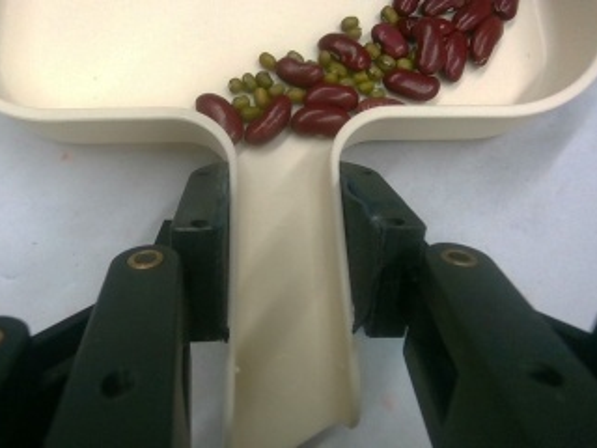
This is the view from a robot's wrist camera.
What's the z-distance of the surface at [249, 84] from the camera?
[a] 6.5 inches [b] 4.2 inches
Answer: b
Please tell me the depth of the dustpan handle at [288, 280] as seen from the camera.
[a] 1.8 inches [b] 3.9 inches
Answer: b
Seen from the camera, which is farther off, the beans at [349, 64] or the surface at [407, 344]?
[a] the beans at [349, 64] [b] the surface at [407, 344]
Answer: a
